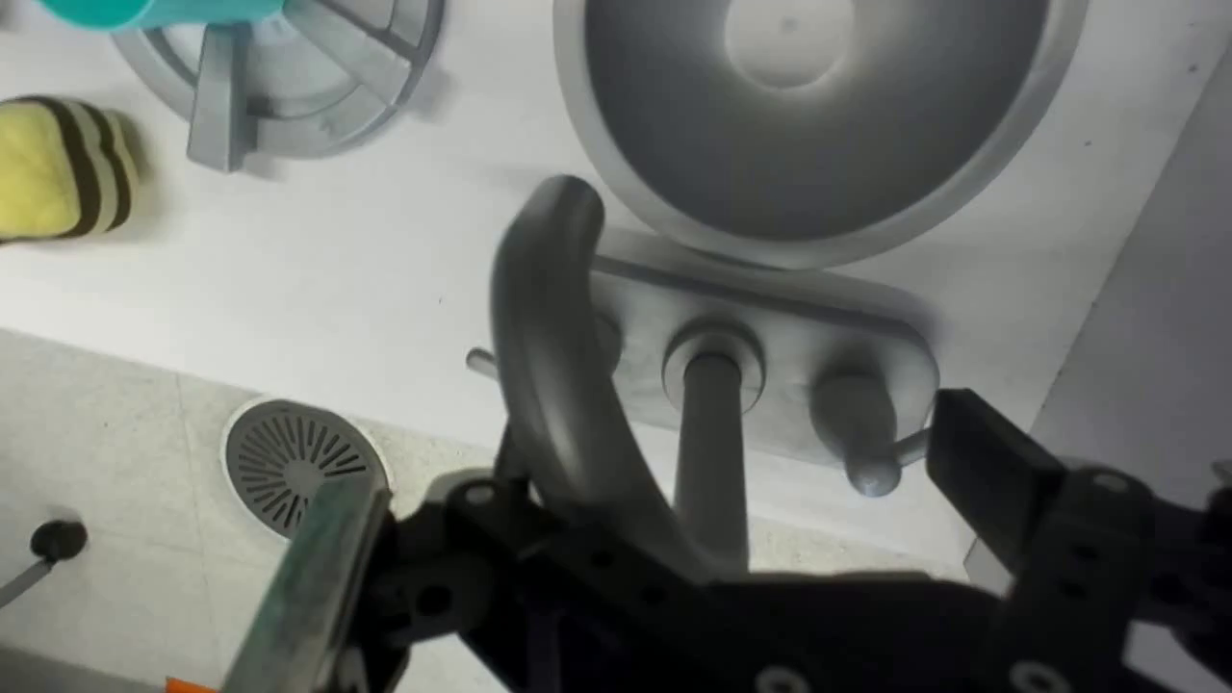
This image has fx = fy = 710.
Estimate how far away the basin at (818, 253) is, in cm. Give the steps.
Real size: about 15.6 cm
Edge pixels: (577, 135), (1030, 135)
Apparent size = 1030 - 577 = 453 px
Depth = focal length * real size / apparent size = 710 * 15.6 / 453 = 24.5 cm
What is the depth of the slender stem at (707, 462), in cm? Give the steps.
Real size: about 1.9 cm
Edge pixels: (678, 464), (743, 461)
Apparent size = sqrt((743 - 678)^2 + (464 - 461)^2) = 65 px
Depth = focal length * real size / apparent size = 710 * 1.9 / 65 = 20.8 cm
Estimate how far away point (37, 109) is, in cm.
27.3
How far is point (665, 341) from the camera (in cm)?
28.7
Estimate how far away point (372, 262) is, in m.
0.312
